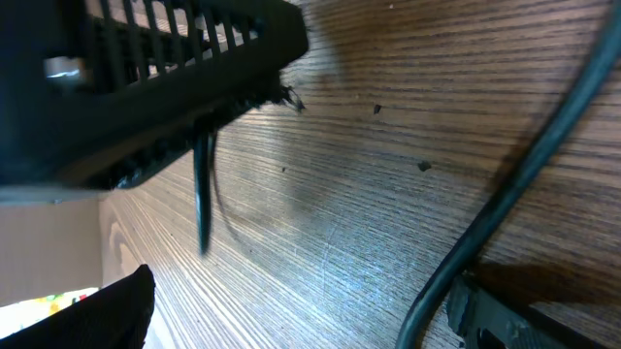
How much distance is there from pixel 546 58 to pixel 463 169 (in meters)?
0.035

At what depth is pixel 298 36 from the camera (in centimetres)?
9.6

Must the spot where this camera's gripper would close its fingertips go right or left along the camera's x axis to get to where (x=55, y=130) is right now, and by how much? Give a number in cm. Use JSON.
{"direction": "left", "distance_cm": 5.0}

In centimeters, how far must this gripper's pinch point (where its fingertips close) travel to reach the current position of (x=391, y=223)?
4.1

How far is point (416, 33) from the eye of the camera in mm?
103

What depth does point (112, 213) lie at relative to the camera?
53.2 cm

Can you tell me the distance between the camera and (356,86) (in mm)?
123

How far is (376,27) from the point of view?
11.5 cm

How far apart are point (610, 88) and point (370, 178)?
71mm

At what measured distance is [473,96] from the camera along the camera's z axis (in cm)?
9.2

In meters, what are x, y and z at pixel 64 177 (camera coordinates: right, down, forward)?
(-0.055, 0.001, 0.071)

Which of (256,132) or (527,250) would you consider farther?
(256,132)

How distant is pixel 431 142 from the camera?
0.335ft

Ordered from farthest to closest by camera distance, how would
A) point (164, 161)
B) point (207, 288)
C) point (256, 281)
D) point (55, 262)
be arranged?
point (55, 262) > point (207, 288) > point (256, 281) > point (164, 161)

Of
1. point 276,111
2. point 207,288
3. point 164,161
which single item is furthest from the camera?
point 207,288

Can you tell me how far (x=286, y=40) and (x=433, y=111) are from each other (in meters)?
0.051

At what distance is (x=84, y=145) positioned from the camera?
6.6 centimetres

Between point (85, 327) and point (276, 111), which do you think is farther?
point (276, 111)

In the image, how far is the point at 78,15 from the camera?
0.246 ft

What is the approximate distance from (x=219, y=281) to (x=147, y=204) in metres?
0.182

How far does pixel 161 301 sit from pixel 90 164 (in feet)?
1.073

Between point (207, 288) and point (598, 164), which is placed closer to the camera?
point (598, 164)

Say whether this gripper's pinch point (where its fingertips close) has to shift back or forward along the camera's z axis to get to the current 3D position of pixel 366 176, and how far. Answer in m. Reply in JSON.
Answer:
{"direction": "forward", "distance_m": 0.028}

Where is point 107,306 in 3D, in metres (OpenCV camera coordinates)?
(-0.047, 0.031, 0.072)

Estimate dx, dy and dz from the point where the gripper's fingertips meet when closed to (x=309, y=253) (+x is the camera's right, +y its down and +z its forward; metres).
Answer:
(0.001, 0.004, 0.057)

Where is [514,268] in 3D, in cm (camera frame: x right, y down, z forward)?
(5.7, 2.6, 8.6)
